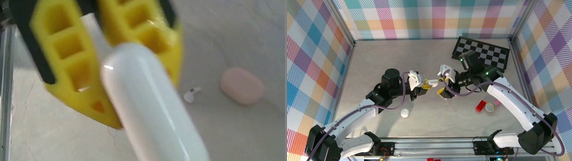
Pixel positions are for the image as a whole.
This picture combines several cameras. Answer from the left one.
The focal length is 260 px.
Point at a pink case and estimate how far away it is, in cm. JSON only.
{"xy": [242, 85], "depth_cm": 36.8}
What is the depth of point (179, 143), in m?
0.080
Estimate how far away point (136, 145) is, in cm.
8.9
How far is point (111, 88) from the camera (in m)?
0.088
